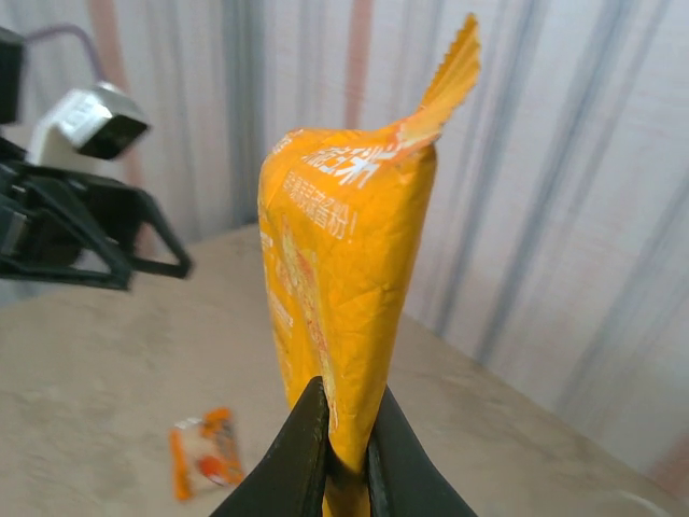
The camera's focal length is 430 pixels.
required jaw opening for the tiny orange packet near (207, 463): 0.075 metres
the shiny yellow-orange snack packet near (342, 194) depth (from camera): 0.066 metres
